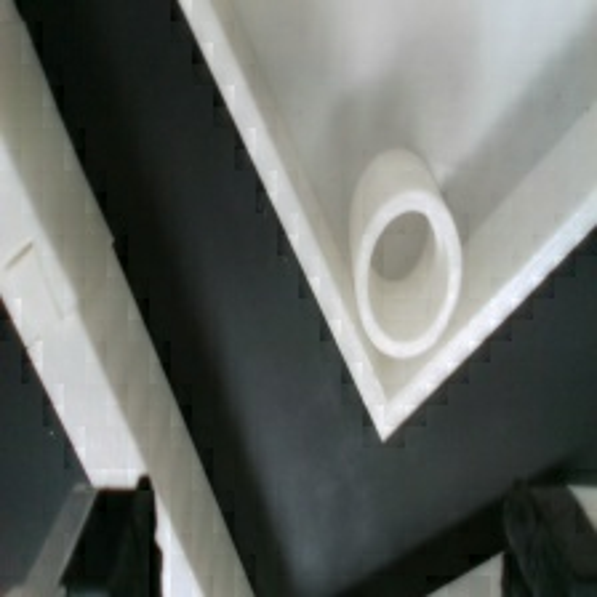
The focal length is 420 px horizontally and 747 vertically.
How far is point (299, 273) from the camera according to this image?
163 millimetres

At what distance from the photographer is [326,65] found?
0.143m

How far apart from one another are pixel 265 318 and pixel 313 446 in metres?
0.040

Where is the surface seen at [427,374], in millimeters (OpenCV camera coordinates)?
(43, 16, 144)

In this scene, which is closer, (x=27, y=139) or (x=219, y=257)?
(x=27, y=139)

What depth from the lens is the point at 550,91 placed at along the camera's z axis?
14.5 centimetres

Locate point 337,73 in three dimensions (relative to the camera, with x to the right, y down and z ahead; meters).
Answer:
(0.012, -0.042, 0.144)

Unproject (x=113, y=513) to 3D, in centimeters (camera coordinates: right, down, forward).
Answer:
(-3.4, 2.2, 7.7)

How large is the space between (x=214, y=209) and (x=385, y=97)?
66mm

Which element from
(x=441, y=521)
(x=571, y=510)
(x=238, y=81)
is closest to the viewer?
(x=571, y=510)

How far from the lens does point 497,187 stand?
6.05 inches

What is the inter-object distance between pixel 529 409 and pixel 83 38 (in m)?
0.189

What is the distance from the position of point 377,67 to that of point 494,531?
0.435ft

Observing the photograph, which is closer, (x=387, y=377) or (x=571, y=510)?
(x=571, y=510)

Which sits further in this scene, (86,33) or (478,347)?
(478,347)

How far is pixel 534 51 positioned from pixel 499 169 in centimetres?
2.4

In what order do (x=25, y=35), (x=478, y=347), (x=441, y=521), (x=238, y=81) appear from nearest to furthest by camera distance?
1. (x=238, y=81)
2. (x=25, y=35)
3. (x=478, y=347)
4. (x=441, y=521)

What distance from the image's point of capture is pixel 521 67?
5.65 inches

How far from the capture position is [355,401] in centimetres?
17.8

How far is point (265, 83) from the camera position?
14.2cm

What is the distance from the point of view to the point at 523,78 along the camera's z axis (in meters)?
0.144

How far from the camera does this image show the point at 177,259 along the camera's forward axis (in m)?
0.161

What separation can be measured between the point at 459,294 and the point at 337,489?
76 mm
